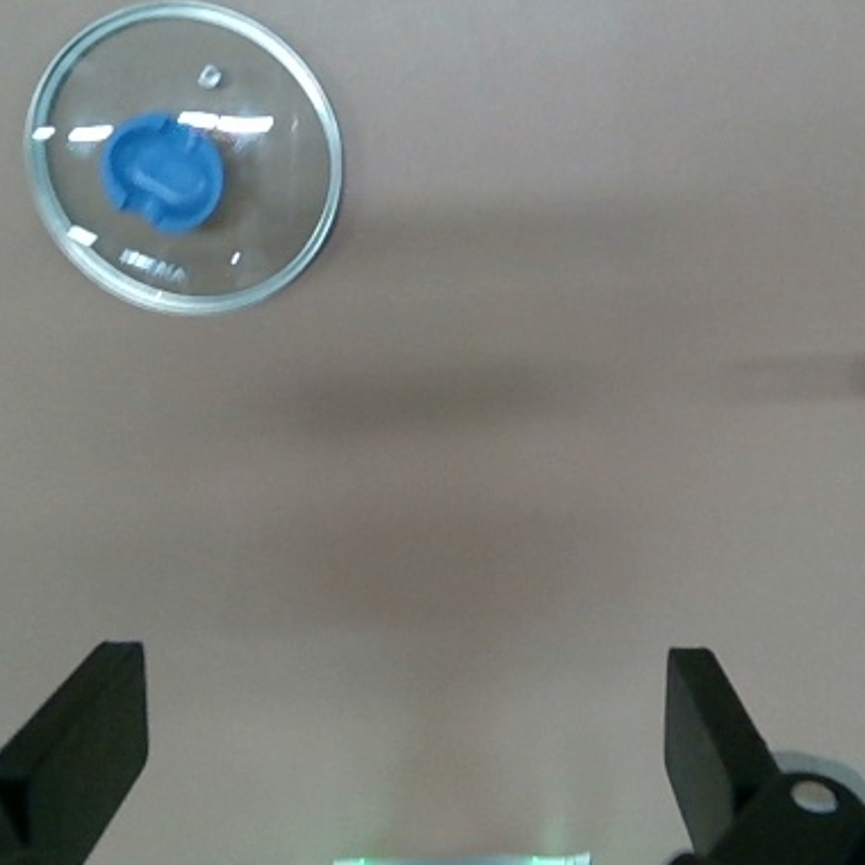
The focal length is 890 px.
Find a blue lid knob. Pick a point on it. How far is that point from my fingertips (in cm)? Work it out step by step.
Where the fingertips would meet: pixel (411, 662), depth: about 16.4 cm
Blue lid knob: pixel (158, 165), depth: about 45.9 cm
Forward = object depth - fingertip depth = 45.9 - 16.4 = 29.5 cm
Right of the fingertips: about -15.1 cm
Down from the fingertips: about -14.8 cm
Straight-line distance = sqrt(forward^2 + right^2 + down^2) = sqrt(29.5^2 + (-15.1)^2 + (-14.8)^2) = 36.3 cm
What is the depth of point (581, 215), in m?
0.512
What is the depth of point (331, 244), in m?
0.511
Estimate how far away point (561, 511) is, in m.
0.571
